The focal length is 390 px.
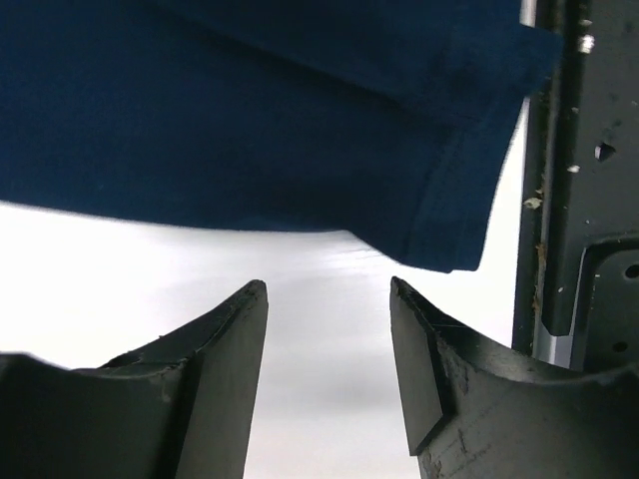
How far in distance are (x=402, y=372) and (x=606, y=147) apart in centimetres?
11.5

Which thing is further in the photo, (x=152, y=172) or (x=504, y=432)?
(x=152, y=172)

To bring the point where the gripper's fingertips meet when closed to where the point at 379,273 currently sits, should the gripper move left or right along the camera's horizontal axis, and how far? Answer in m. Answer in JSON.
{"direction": "right", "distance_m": 0.024}

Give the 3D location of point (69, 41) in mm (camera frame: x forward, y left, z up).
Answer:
(144, 95, 74)

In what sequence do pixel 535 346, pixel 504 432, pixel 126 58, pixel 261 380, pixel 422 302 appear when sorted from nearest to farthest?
pixel 504 432
pixel 422 302
pixel 126 58
pixel 535 346
pixel 261 380

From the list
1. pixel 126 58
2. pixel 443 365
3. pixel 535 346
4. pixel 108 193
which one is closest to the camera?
pixel 443 365

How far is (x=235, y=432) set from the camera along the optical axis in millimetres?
102

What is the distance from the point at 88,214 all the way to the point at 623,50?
0.715 feet

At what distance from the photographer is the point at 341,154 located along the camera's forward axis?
0.155m

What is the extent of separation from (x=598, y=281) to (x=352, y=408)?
5.43 inches

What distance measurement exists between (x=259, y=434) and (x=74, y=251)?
146 millimetres

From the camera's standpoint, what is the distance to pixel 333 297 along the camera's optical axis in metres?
0.187

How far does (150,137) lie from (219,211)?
40mm

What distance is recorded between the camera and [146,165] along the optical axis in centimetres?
16.2

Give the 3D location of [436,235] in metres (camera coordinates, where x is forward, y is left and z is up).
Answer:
(0.162, -0.047, 0.002)

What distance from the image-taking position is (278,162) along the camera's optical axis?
15.7cm

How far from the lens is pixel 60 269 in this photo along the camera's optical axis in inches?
7.55

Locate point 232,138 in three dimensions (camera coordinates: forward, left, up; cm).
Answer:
(15.5, 3.7, 4.0)

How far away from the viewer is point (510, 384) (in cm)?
4.9

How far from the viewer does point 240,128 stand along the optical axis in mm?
153

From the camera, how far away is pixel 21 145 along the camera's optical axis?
16.1 centimetres

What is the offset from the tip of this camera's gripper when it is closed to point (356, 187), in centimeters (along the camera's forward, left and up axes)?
(1.0, -1.2, 4.1)

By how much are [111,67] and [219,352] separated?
123 millimetres

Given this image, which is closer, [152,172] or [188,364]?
[188,364]

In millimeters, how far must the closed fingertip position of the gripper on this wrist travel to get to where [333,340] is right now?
58

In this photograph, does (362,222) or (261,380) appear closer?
(362,222)

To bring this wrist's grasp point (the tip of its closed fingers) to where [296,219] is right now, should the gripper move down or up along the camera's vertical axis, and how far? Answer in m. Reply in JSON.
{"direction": "up", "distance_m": 0.028}
